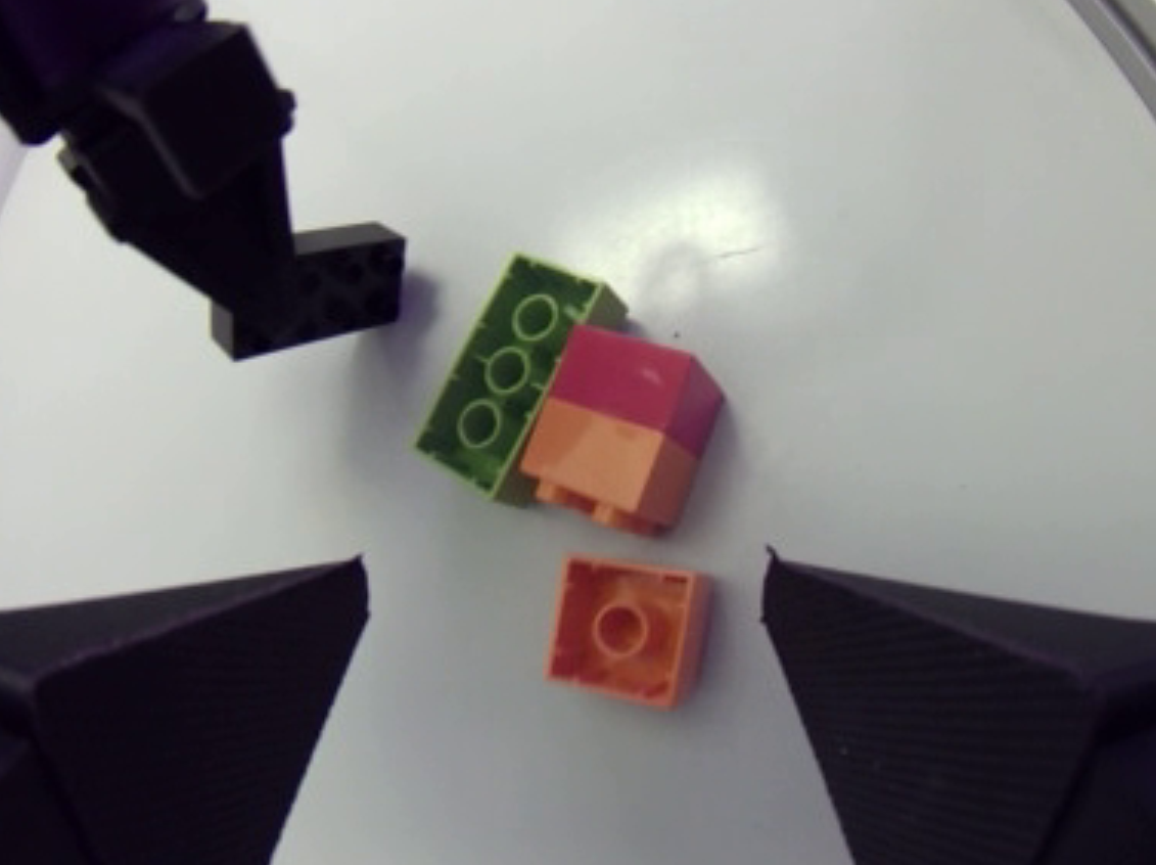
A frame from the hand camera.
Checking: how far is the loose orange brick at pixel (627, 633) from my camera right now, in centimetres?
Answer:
15.5 centimetres
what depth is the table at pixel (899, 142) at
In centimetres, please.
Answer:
17.4 centimetres
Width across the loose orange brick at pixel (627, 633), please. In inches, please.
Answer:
1.4 inches
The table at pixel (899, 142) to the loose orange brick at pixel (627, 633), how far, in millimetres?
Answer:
153 millimetres
